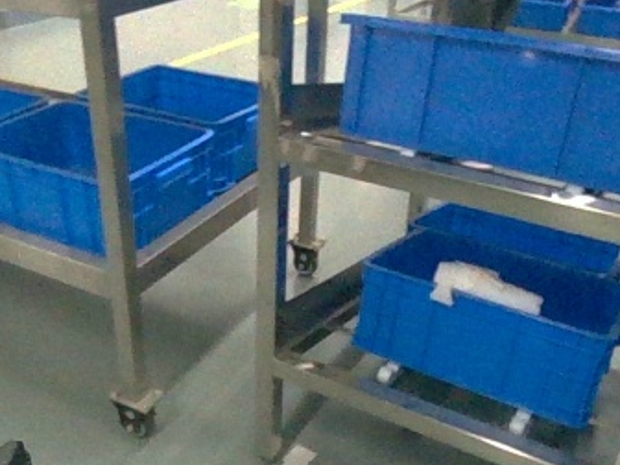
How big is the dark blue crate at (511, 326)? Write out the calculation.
Physical size: about 40.9 cm
Opposite edges: (365, 277), (610, 359)
Size in pixels = sqrt((610 - 365)^2 + (359 - 277)^2) = 258 px
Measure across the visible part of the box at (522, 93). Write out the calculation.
Physical size: about 16.8 cm
Opposite edges: (511, 169), (530, 40)
Size in pixels = sqrt((530 - 511)^2 + (169 - 40)^2) = 130 px
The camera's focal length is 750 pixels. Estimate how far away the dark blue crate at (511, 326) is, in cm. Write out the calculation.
Distance from the camera = focal length * physical size / size in pixels = 750 * 40.9 / 258 = 118.9 cm
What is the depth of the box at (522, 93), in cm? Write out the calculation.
Distance from the camera = focal length * physical size / size in pixels = 750 * 16.8 / 130 = 96.9 cm
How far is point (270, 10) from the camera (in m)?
1.03
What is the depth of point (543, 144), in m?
0.98
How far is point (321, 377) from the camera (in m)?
1.29
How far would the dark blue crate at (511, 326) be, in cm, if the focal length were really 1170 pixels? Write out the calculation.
Distance from the camera = focal length * physical size / size in pixels = 1170 * 40.9 / 258 = 185.5 cm
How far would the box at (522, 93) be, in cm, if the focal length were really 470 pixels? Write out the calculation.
Distance from the camera = focal length * physical size / size in pixels = 470 * 16.8 / 130 = 60.7 cm
